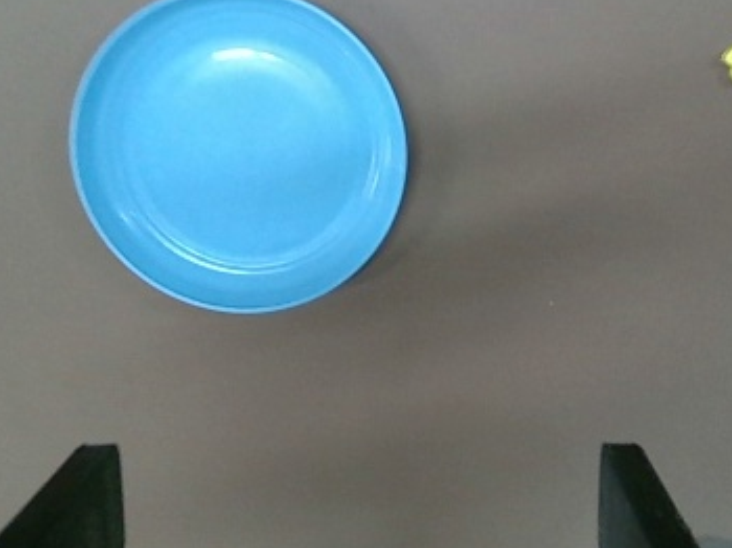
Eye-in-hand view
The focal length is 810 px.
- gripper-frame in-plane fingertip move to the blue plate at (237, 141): Left 9.8 centimeters and up 4.2 centimeters.
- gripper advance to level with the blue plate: 33.6 centimeters.
